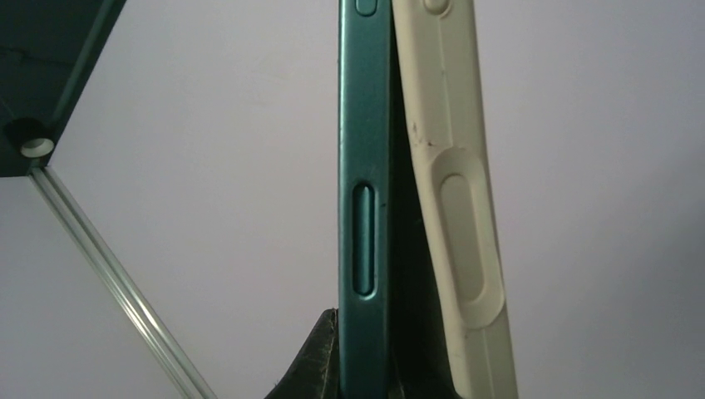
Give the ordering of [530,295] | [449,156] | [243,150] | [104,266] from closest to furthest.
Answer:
[449,156] → [530,295] → [243,150] → [104,266]

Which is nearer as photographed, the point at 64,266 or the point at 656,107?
the point at 656,107

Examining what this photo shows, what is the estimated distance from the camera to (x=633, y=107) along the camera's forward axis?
1.130ft

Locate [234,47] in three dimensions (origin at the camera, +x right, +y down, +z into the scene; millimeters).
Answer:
(-162, -205, 488)

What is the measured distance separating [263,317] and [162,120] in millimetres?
348

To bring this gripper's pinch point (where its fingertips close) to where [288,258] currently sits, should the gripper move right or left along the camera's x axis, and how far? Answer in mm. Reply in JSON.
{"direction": "left", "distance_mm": 96}

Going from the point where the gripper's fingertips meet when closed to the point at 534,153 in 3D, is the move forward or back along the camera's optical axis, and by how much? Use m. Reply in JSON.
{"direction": "forward", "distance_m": 0.288}

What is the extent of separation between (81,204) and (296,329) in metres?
0.509

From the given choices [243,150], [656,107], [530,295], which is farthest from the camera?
[243,150]

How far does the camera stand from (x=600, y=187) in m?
0.364

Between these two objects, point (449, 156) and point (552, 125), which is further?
point (552, 125)

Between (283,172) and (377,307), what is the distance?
1.465ft

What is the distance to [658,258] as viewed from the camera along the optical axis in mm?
354

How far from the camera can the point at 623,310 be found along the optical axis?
0.371m

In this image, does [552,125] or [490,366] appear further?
[552,125]

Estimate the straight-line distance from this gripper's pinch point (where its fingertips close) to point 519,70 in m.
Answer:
0.367

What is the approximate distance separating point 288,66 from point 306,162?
0.410 feet

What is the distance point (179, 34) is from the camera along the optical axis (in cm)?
52.3

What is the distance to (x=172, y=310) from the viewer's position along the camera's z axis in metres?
0.639

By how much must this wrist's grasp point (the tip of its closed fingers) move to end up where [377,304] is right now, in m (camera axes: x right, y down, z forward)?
(0.002, -0.017, -0.035)

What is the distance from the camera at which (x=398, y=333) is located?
0.244 ft

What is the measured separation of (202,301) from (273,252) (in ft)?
0.604

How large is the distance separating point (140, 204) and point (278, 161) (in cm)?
30.6

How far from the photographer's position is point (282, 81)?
0.468 metres

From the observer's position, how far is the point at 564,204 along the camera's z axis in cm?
37.9

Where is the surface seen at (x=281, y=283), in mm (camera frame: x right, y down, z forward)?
(-107, 124, 529)

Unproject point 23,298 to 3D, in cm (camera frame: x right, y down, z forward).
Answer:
(-58.1, 17.5, 62.7)
